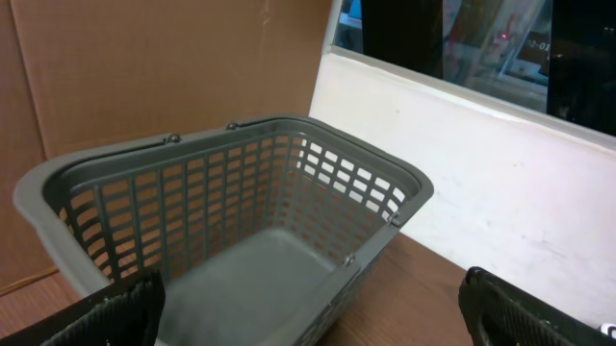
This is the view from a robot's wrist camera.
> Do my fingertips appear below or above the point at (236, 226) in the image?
below
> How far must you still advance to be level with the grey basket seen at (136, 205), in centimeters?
25.6
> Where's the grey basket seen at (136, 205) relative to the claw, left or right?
left
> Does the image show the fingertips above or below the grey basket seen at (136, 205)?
below
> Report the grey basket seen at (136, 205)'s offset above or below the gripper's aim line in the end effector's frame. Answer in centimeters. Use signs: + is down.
13.2
